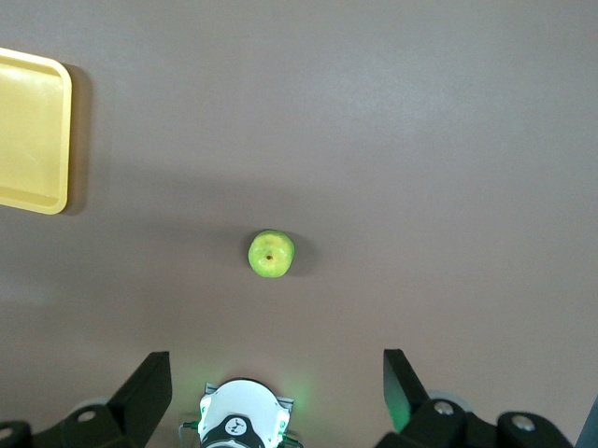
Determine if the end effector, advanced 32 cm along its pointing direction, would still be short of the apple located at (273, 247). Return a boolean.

true

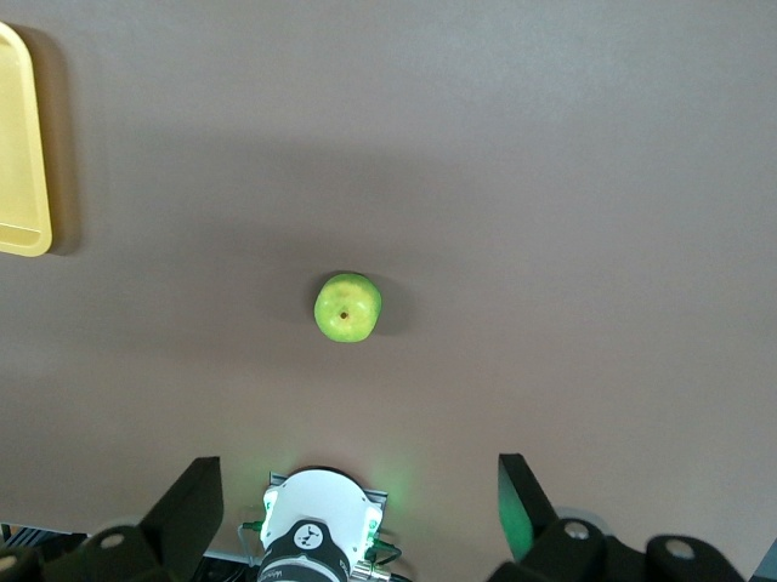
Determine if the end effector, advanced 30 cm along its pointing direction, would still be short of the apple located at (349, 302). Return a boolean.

true

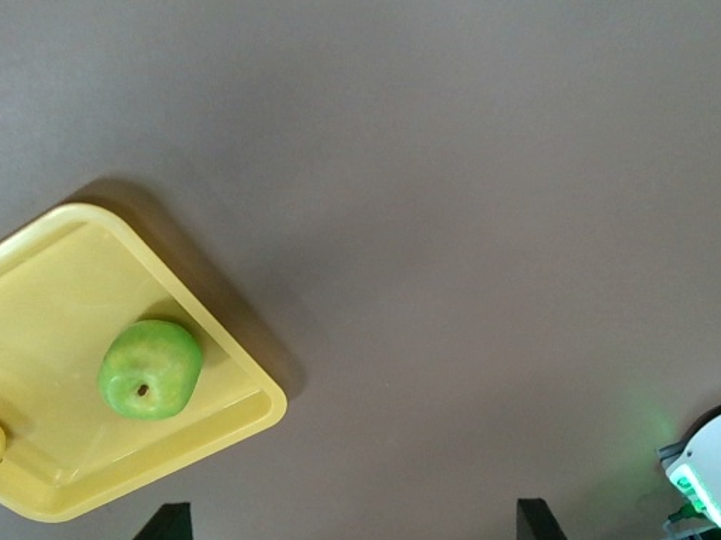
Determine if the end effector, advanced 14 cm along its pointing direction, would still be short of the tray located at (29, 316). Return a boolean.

true

